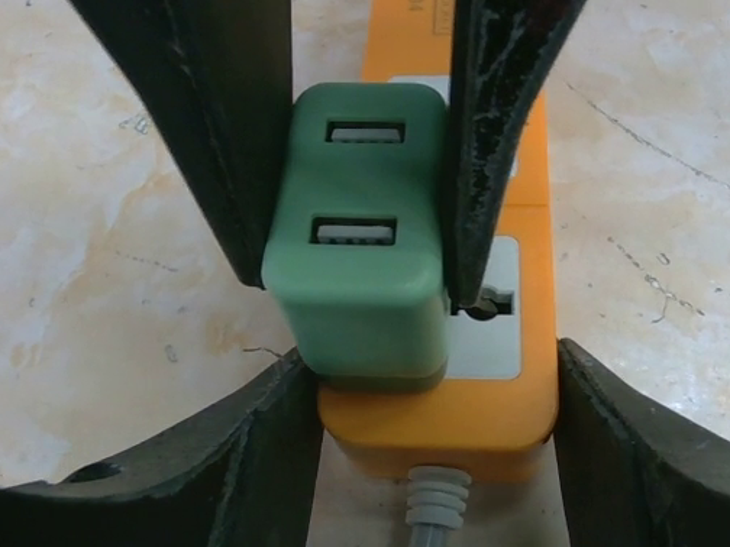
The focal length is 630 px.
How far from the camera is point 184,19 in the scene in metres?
0.066

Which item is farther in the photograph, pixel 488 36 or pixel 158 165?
pixel 158 165

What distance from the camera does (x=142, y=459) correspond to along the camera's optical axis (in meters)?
0.083

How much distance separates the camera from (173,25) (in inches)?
2.59

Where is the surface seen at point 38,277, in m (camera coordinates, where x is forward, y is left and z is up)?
(0.199, 0.097, -0.001)

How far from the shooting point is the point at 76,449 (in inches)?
6.73

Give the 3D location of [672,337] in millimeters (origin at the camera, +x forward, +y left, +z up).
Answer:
(153, -79, -17)

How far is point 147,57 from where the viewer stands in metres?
0.069

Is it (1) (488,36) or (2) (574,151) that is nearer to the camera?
(1) (488,36)

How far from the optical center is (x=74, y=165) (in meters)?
0.218

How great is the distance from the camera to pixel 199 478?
75 mm

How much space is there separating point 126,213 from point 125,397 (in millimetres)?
60

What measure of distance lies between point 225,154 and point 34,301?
0.143 meters

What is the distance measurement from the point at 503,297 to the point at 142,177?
13.3 centimetres

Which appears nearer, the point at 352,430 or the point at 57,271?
the point at 352,430

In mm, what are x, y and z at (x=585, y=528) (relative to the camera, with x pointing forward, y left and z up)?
(108, -40, -46)

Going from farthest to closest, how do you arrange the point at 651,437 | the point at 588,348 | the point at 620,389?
the point at 588,348 > the point at 620,389 > the point at 651,437

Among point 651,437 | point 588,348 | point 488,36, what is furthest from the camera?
point 588,348

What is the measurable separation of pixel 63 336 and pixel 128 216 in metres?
0.041

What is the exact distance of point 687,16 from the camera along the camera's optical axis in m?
0.200

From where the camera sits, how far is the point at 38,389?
18.1 centimetres

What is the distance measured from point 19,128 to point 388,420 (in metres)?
0.183

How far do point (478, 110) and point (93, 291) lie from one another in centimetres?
15.6
